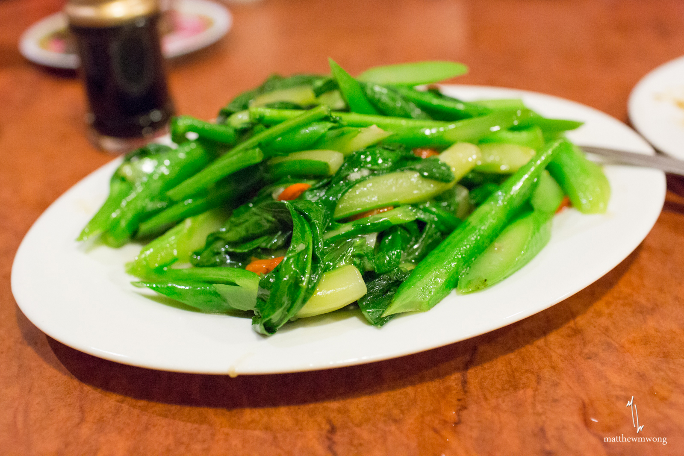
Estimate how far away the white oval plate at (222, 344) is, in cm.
45.2
